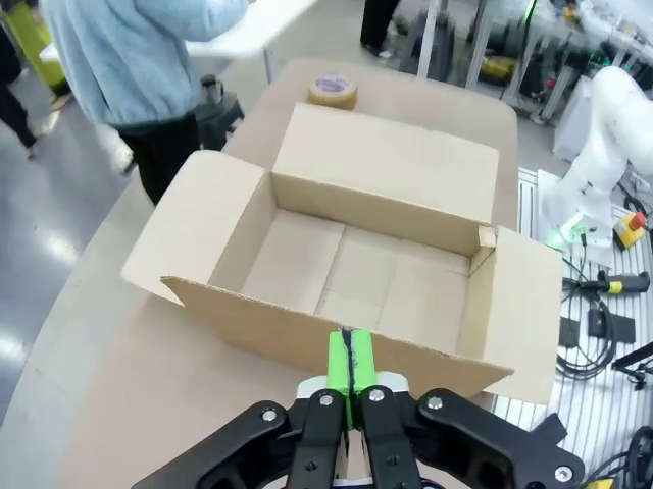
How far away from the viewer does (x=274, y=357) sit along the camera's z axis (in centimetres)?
50.0

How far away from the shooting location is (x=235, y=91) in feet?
6.378

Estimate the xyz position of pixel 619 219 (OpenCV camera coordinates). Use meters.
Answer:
(0.740, -0.105, 0.740)

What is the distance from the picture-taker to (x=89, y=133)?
6.160ft

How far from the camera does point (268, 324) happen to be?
1.229ft

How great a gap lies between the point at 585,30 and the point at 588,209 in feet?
5.346

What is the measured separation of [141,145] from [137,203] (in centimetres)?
77.1

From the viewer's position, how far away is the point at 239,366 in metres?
0.508

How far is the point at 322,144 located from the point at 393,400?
0.493 m

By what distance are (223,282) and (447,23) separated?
6.611ft

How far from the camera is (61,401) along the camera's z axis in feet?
3.763

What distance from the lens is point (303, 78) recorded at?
81.3 cm

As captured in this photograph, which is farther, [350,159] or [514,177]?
[514,177]

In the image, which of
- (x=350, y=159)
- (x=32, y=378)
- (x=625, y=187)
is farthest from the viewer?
(x=625, y=187)

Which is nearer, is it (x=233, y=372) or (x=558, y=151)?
(x=233, y=372)

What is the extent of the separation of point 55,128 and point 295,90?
2.208m

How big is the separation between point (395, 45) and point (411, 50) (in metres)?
0.336

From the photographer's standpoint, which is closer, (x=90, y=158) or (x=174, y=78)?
(x=174, y=78)

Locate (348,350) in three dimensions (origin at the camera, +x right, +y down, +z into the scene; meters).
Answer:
(0.006, 0.034, 0.135)

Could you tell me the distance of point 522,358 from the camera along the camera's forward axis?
1.357ft

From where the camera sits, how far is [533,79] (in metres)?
1.858

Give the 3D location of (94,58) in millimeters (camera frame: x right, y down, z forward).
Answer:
(-541, -462, 628)

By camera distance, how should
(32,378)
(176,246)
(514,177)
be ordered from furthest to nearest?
(32,378), (514,177), (176,246)
